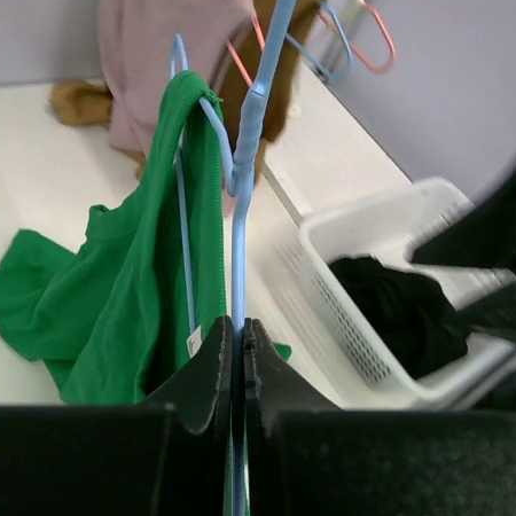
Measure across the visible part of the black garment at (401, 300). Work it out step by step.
Real span ≈ 16.5 cm
Opposite edges: (369, 257), (449, 363)
Span in the image = √((449 − 369)² + (363 − 257)²) = 133 px
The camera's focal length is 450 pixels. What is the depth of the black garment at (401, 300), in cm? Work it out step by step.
Distance = focal length × real span / span in the image = 450 × 16.5 / 133 = 55.8 cm
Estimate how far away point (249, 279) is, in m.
0.622
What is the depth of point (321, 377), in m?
0.573
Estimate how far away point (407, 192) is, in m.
0.690
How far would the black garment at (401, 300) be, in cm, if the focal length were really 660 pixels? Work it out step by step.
Distance = focal length × real span / span in the image = 660 × 16.5 / 133 = 81.9 cm
